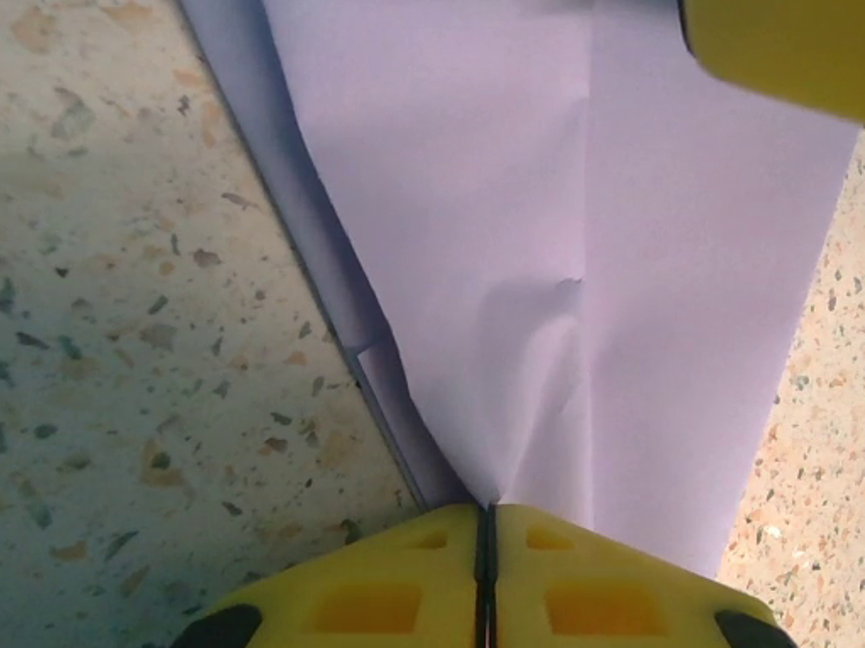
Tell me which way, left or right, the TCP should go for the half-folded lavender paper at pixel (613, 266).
Right

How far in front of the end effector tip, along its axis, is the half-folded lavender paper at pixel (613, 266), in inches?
~1.2 inches

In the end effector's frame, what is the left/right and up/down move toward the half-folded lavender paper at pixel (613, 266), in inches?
0.8 inches to the right, then 1.1 inches up

